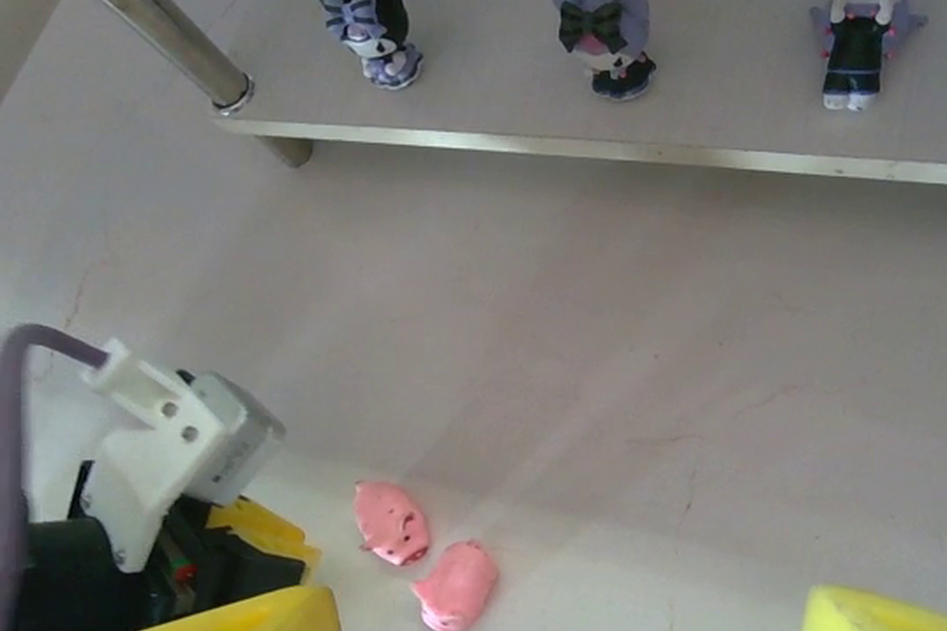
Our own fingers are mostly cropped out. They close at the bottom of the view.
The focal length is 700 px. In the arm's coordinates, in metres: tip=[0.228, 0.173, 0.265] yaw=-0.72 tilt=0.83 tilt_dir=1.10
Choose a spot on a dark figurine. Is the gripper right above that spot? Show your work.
Dark figurine: at (365, 20)
Spot straight below the gripper: (706, 615)
Offset right in the image ≈ -0.140 m
Offset up in the image ≈ 0.276 m
Image right, in the arm's axes = (cos(yaw), sin(yaw)) = (cos(-0.72), sin(-0.72)) = (0.752, -0.659)
Image up, in the arm's axes = (-sin(yaw), cos(yaw)) = (0.659, 0.752)
Move = offset right · image right + offset up · image up = -0.140 · (0.752, -0.659) + 0.276 · (0.659, 0.752) = (0.077, 0.300) m
New position = tip + move = (0.228, 0.173) + (0.077, 0.300) = (0.305, 0.473) m
Distance to move = √(0.077² + 0.300²) = 0.310 m
Lined up (within 0.02 m)? 0.310 ≥ 0.02, so no
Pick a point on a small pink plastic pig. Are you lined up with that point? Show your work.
Small pink plastic pig: at (452, 594)
Spot straight below the gripper: (706, 615)
Offset right in the image ≈ -0.119 m
Offset up in the image ≈ 0.009 m
Image right, in the arm's axes = (cos(yaw), sin(yaw)) = (cos(-0.72), sin(-0.72)) = (0.752, -0.659)
Image up, in the arm's axes = (-sin(yaw), cos(yaw)) = (0.659, 0.752)
Move = offset right · image right + offset up · image up = -0.119 · (0.752, -0.659) + 0.009 · (0.659, 0.752) = (-0.084, 0.085) m
New position = tip + move = (0.228, 0.173) + (-0.084, 0.085) = (0.144, 0.258) m
Distance to move = √((-0.084)² + 0.085²) = 0.120 m
Lined up (within 0.02 m)? 0.120 ≥ 0.02, so no
